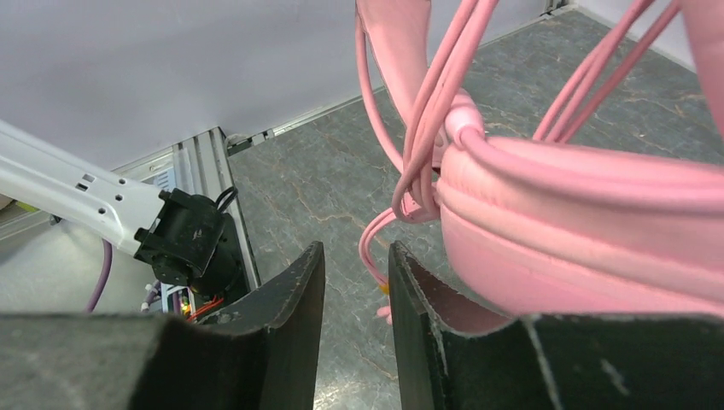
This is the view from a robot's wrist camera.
Query: Would it be wrong to say the pink headset seen at <511, 196> is in the left half of the picture?
Result: Yes
Query: Suppose the planner flips the frame vertically. Which side, right or left, holds the ear cup seen at <554, 252>?
Result: Right
Query: For a grab at the centre of this view, which way should the robot correct to get the pink headset seen at <511, 196>, left or right?
Result: Right
Query: Suppose the planner flips the frame vertically. Which side, left or right, holds the ear cup seen at <554, 252>?
Result: Right
